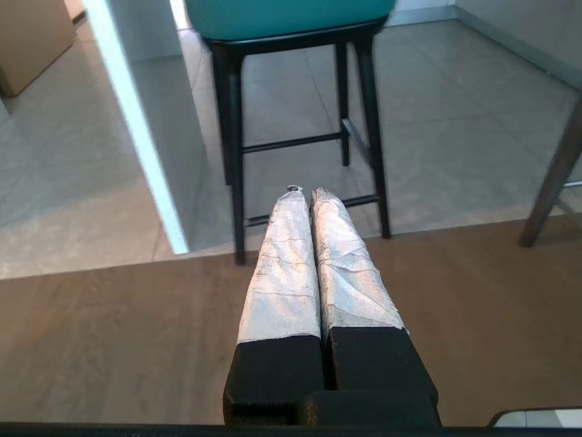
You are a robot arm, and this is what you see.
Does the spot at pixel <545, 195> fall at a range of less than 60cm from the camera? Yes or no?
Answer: no
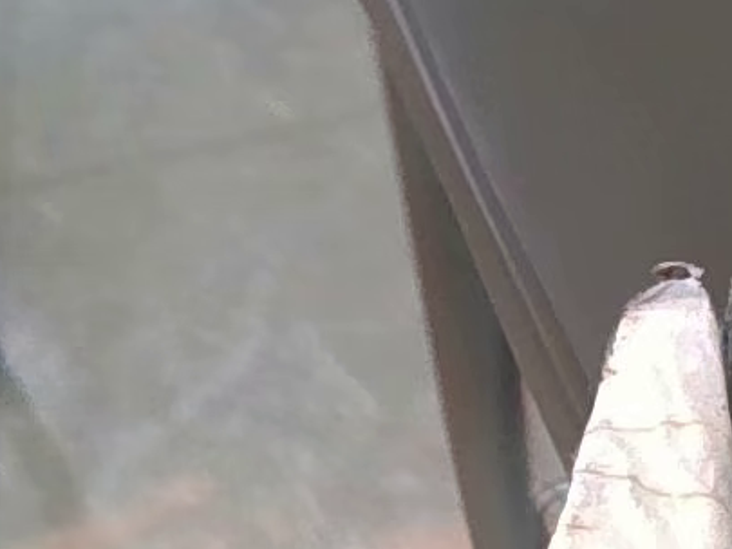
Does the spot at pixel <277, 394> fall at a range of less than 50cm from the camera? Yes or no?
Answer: no
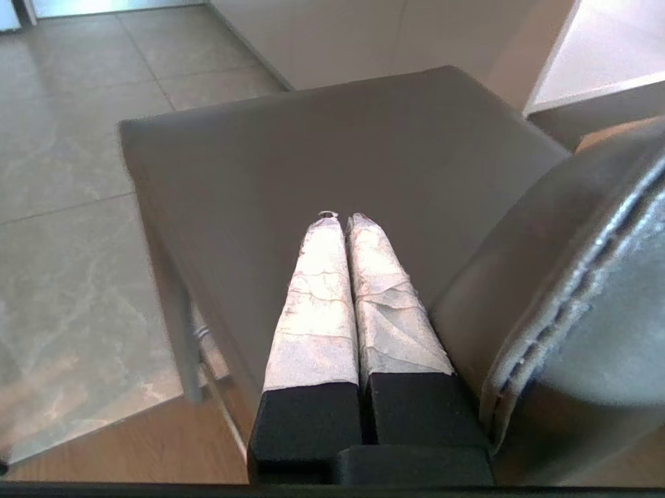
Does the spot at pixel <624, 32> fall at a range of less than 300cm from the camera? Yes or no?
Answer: yes
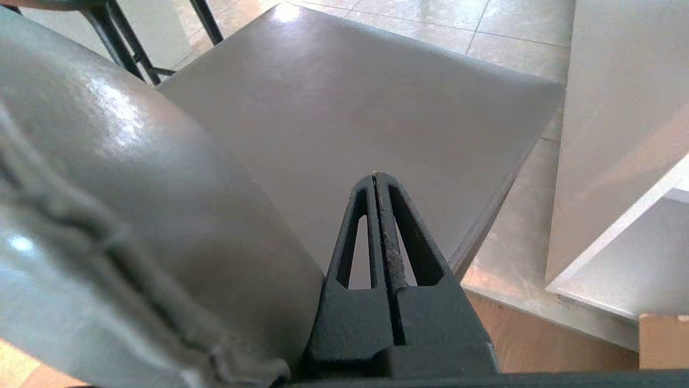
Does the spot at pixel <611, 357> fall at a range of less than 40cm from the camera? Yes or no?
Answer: no
